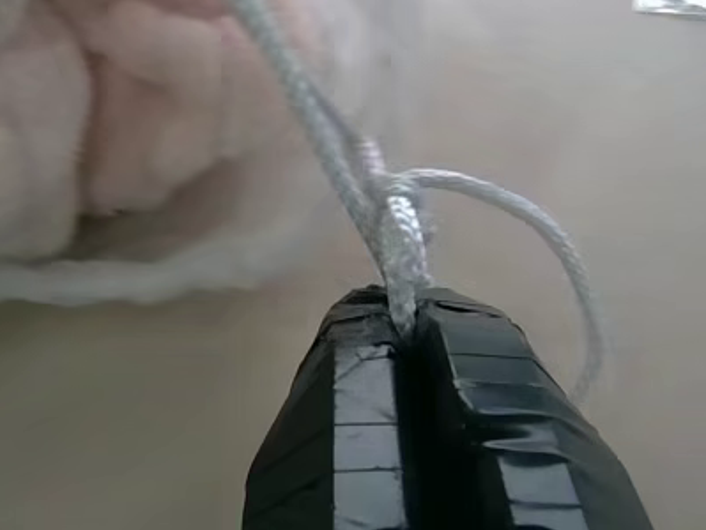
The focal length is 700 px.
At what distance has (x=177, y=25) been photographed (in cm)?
11.2

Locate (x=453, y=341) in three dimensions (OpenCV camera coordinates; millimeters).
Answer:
(10, 8, 73)

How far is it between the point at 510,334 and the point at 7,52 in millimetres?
87

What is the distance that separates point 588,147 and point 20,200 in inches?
4.86

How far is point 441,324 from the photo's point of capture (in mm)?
76

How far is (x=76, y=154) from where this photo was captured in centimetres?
12.0

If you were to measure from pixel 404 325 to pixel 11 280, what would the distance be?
0.316 feet

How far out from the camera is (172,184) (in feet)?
0.43

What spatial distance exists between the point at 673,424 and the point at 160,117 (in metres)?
0.10

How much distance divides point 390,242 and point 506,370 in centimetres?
2.3

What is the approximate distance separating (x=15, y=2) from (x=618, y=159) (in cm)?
12.8

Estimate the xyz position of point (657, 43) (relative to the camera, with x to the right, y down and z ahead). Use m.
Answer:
(0.082, -0.060, 0.188)

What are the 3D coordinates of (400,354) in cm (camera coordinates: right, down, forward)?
(0.5, 1.0, 7.5)

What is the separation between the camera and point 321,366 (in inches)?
2.80

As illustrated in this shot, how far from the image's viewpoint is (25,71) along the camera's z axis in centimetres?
10.8

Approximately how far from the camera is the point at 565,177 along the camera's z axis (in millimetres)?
158

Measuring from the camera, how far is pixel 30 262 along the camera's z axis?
13.8 cm

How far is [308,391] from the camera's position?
0.07 m
